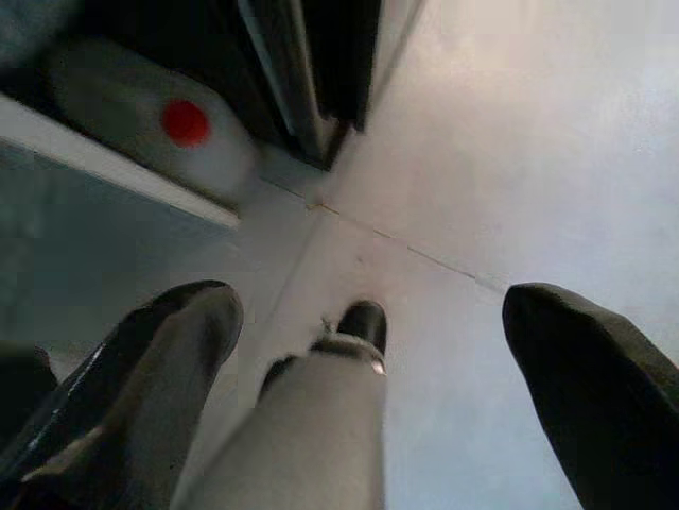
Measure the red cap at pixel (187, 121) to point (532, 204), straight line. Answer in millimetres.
around 479 mm
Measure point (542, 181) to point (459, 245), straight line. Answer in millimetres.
around 154 mm
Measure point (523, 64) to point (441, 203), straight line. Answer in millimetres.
around 242 mm
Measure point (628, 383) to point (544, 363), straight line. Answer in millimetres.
around 23 mm
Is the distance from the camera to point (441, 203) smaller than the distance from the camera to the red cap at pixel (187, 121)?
nope
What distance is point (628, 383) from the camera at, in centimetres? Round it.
around 6 cm
